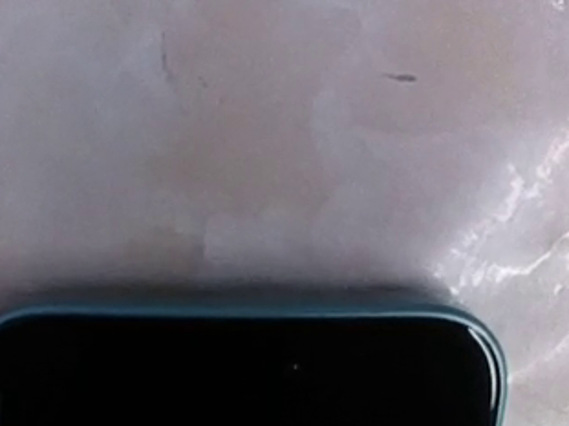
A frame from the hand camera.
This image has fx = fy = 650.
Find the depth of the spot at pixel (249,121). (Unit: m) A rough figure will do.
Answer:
Estimated at 0.08 m.
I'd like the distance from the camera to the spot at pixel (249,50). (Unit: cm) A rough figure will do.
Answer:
Close to 8 cm.
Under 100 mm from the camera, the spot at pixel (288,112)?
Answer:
Yes.
